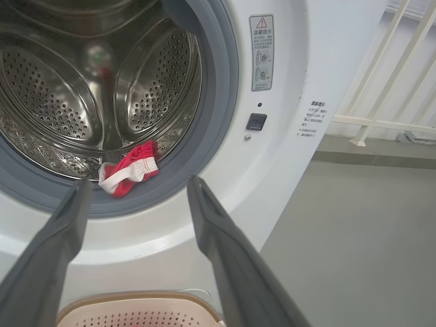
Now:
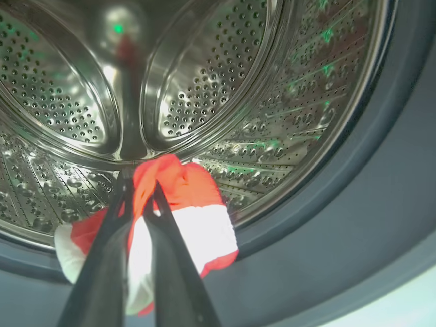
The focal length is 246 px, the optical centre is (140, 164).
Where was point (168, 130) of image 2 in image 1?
[136, 125]
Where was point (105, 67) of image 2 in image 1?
[90, 83]
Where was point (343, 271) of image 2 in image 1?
[196, 145]
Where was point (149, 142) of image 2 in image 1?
[123, 135]
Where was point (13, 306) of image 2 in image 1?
[54, 192]
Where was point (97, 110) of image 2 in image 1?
[84, 114]
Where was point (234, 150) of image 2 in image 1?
[178, 133]
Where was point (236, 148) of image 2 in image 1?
[179, 131]
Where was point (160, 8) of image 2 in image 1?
[121, 46]
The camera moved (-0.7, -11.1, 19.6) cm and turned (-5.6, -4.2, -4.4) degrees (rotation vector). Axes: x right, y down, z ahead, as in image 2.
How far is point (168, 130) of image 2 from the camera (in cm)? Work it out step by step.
In image 1: (136, 125)
Lens distortion: small
Without the rotation = (136, 125) rotated by (5.6, 4.2, 4.4) degrees = (158, 100)
Shift in y = 100 - 130 = -30 px
Pixels from centre = 100 - 164 = -64 px
Depth = (focal length * move down - pixels from centre * move ahead) / shift = (246 * (-11.1) - (-64) * 19.6) / (-30) = (-2730.6 - (-1254.4)) / (-30) = -1476.2 / (-30) = 49.2 cm
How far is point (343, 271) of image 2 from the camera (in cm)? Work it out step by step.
In image 1: (196, 145)
Lens distortion: too large to triangulate
Estimated depth ~ 13.2 cm
